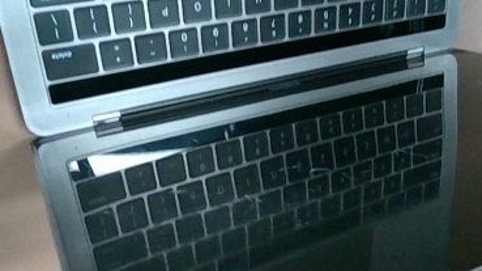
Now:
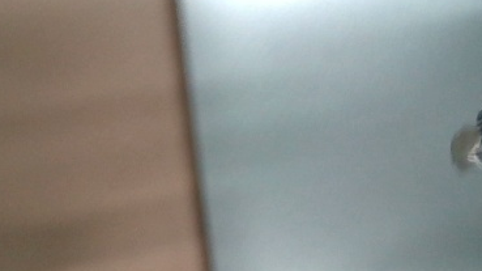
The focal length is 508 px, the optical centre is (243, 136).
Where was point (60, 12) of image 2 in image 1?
out of view
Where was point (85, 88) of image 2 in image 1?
out of view
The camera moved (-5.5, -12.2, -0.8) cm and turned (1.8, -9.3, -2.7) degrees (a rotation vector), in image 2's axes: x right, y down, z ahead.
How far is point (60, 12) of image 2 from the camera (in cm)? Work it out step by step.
In image 1: out of view, so can't triangulate
Estimated depth: about 20.4 cm
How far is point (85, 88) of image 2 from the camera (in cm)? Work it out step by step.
In image 1: out of view, so can't triangulate
Estimated depth: about 21.8 cm
